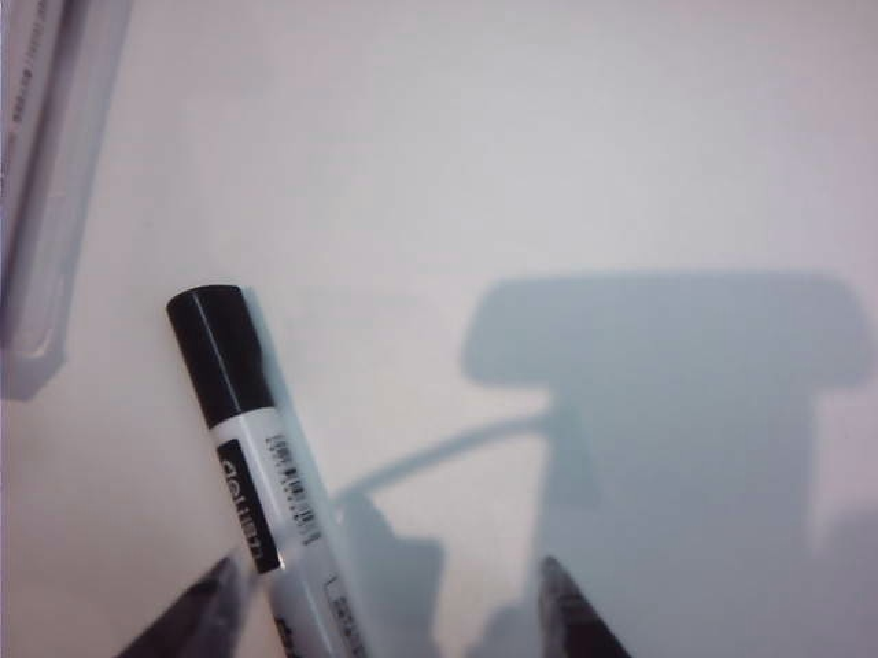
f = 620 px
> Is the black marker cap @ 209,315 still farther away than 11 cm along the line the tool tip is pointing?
No.
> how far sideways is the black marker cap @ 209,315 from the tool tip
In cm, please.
4 left
